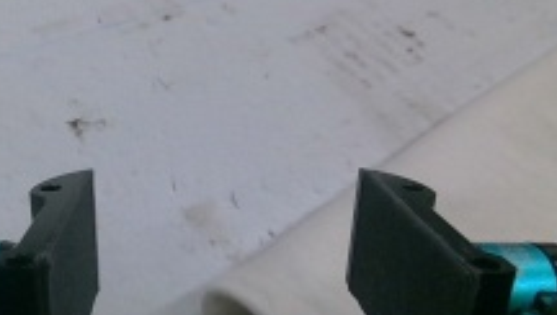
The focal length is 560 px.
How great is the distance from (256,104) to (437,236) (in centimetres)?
14.5

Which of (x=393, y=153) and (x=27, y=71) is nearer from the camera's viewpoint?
(x=27, y=71)

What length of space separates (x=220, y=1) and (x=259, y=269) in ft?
0.456

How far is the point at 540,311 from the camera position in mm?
83

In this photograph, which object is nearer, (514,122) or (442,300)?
(442,300)

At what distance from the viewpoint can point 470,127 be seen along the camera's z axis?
0.265 meters

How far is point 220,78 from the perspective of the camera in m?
0.227

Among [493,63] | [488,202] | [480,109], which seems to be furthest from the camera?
[493,63]

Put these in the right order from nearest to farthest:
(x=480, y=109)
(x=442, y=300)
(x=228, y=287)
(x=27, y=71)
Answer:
(x=442, y=300)
(x=228, y=287)
(x=27, y=71)
(x=480, y=109)

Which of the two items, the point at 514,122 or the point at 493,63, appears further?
the point at 493,63

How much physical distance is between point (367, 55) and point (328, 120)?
0.055 m

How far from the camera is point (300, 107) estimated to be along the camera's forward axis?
9.23 inches

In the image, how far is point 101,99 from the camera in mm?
196

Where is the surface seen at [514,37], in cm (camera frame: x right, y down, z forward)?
(12.6, -6.4, 34.1)

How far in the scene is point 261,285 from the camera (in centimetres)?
17.1

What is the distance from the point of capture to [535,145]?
27.3 cm

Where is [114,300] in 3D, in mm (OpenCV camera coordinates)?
(-46, 40, 149)

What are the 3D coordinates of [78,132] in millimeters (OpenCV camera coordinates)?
(-67, -9, 182)

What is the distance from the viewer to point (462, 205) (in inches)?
8.98

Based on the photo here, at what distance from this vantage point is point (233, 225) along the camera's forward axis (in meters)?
0.182

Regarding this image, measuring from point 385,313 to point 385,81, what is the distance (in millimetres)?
182

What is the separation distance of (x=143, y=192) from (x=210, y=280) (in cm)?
3.6
